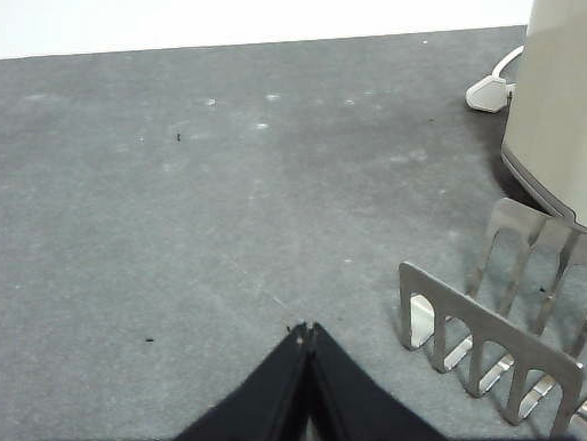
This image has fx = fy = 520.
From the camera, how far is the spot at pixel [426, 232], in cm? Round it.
It's 34 centimetres away.
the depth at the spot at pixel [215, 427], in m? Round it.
0.08 metres from the camera.
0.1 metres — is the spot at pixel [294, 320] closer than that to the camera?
no
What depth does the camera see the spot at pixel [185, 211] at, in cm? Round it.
37 centimetres, roughly.
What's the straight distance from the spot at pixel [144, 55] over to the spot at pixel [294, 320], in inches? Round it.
~20 inches
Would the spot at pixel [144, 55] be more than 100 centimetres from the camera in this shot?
no
